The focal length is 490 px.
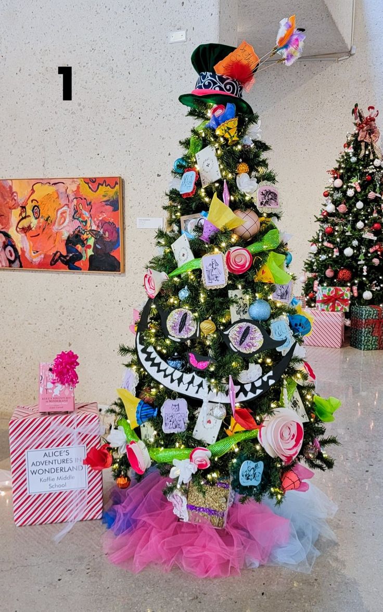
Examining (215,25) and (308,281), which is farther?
(308,281)

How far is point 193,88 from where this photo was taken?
3023mm

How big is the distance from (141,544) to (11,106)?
289 cm

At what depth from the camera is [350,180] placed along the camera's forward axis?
619cm

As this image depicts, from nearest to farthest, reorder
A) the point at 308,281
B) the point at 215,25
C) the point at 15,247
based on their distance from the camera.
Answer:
the point at 215,25 → the point at 15,247 → the point at 308,281

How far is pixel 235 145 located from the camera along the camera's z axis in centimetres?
206

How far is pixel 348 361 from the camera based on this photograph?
5.42 metres

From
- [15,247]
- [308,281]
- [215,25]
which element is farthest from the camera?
[308,281]

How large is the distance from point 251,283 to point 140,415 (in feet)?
2.42

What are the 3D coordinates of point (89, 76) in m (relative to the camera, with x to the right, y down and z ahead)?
(-0.66, -1.49, 3.19)

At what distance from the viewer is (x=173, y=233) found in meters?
2.19

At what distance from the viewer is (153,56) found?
3.04 metres

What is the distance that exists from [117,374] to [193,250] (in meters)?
1.58

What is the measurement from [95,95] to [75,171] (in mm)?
503

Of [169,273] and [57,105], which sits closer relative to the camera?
[169,273]

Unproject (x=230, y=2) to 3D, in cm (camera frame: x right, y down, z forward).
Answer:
(24, -187, 304)

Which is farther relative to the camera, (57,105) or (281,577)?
(57,105)

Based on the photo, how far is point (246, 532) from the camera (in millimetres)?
2043

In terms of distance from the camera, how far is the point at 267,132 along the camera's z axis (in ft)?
27.9

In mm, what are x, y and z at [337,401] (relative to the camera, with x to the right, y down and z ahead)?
(685, 449, 2301)

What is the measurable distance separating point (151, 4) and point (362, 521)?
313 cm

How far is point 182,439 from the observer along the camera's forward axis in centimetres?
201

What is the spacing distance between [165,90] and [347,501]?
258cm
